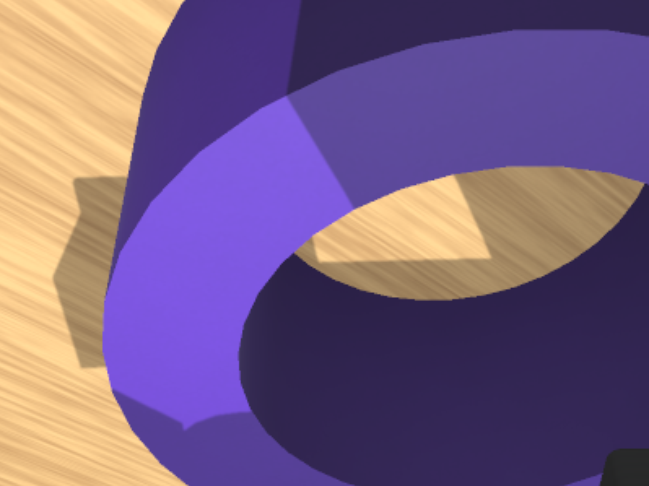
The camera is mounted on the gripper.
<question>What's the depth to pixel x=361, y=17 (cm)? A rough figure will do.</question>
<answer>Approx. 11 cm</answer>
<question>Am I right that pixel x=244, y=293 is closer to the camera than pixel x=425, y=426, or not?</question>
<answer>Yes</answer>
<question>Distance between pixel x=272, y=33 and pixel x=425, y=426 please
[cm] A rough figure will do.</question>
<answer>Approx. 9 cm</answer>
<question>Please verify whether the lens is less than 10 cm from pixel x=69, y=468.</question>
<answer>No</answer>
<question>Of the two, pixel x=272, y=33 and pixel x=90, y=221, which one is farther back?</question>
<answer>Pixel x=90, y=221</answer>
